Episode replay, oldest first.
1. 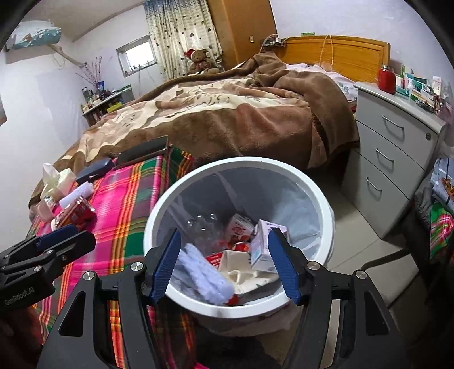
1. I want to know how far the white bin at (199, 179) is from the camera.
Looking through the camera, the white bin at (199, 179) is about 29.1cm away.
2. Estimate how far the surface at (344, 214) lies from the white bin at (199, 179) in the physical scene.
Between the white bin at (199, 179) and the surface at (344, 214), the distance is 75.4cm.
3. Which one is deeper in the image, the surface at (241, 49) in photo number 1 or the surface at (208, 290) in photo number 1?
As for the surface at (208, 290) in photo number 1 and the surface at (241, 49) in photo number 1, the farther away is the surface at (241, 49) in photo number 1.
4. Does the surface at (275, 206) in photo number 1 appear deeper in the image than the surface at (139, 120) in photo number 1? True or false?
false
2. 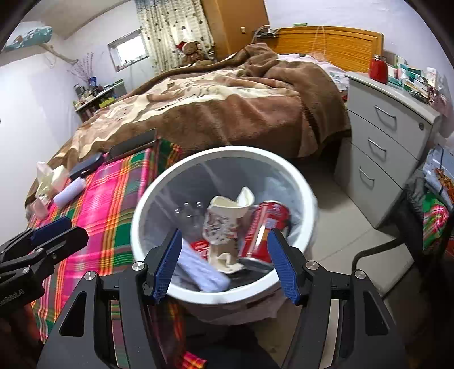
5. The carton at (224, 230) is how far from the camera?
Measured from the camera, the carton at (224, 230) is 23.1cm away.
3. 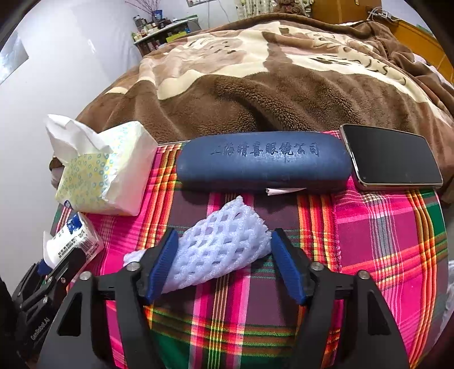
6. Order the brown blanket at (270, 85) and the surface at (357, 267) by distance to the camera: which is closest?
Of the brown blanket at (270, 85) and the surface at (357, 267), the shallower in depth is the surface at (357, 267).
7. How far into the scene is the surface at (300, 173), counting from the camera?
From the viewpoint of this photo, the surface at (300, 173) is 11.8cm away.
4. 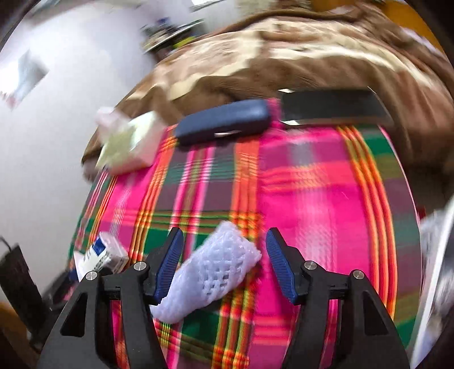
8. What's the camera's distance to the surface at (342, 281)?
As far as I can tell, the surface at (342, 281) is 6.1cm from the camera.
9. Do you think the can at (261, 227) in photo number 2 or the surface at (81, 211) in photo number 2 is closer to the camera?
Measured from the camera, the closer of the can at (261, 227) in photo number 2 and the surface at (81, 211) in photo number 2 is the can at (261, 227) in photo number 2.
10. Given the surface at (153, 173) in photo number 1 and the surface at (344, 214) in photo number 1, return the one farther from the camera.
When the surface at (153, 173) in photo number 1 and the surface at (344, 214) in photo number 1 are compared by camera distance, the farther is the surface at (344, 214) in photo number 1.
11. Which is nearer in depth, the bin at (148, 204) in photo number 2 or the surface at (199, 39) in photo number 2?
Looking at the bin at (148, 204) in photo number 2 and the surface at (199, 39) in photo number 2, what sits nearer the lens is the bin at (148, 204) in photo number 2.
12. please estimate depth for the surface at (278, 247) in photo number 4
From where the picture was taken, the surface at (278, 247) in photo number 4 is about 9.3cm away.
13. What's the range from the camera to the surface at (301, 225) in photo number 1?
As far as I can tell, the surface at (301, 225) in photo number 1 is 22.6cm from the camera.
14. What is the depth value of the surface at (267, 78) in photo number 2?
Measured from the camera, the surface at (267, 78) in photo number 2 is 72.5cm away.
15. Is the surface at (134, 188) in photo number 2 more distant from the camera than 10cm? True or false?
true
